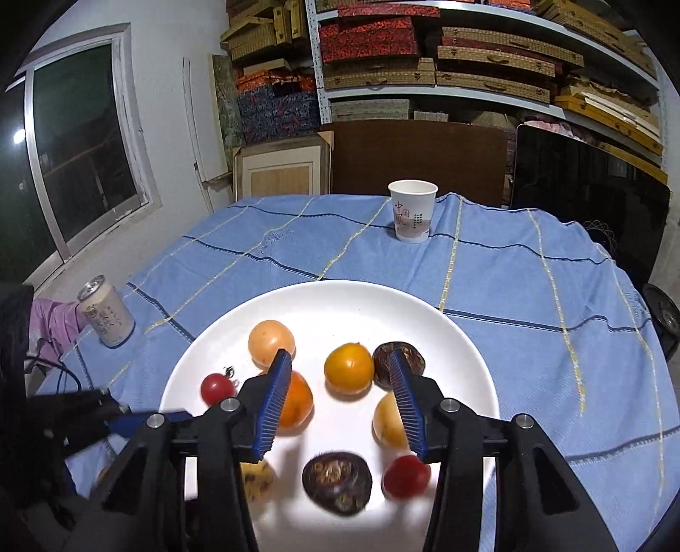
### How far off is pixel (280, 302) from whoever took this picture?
25.7 centimeters

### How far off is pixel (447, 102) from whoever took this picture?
91.1 centimeters

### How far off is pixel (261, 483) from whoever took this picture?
12.1 centimeters

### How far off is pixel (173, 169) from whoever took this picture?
108.5 centimeters

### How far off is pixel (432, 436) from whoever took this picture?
6.5 centimeters

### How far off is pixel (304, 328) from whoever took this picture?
25.2 centimeters

